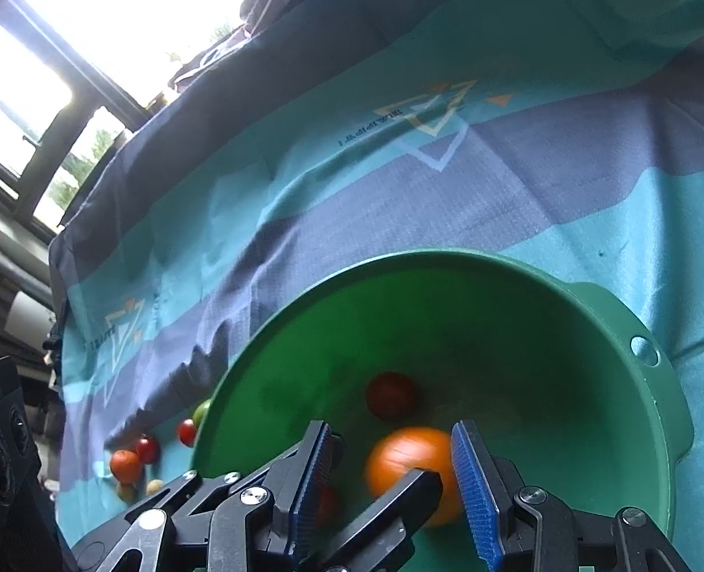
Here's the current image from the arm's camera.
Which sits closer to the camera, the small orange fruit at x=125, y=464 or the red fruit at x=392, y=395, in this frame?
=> The red fruit
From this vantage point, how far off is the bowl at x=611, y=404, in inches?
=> Roughly 3.6 inches
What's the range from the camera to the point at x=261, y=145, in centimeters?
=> Roughly 49.0 centimeters
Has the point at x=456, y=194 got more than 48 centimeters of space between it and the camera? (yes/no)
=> No
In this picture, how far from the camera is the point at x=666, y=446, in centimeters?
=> Roughly 5.8 centimeters
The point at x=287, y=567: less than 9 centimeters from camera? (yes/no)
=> Yes
